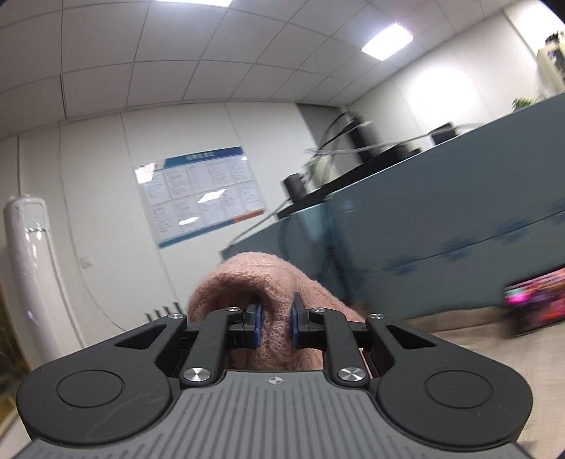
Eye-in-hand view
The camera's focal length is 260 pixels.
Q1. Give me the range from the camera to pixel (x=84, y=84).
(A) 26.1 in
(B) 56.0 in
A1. B

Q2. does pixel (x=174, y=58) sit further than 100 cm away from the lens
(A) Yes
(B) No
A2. A

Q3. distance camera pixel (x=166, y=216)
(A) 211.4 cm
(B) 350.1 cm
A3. A

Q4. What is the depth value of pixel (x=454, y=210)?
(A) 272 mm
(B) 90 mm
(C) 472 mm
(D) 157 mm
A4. A

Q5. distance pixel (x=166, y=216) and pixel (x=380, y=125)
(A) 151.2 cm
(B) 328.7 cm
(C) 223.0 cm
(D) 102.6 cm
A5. B

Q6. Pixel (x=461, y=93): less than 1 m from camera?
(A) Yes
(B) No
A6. B

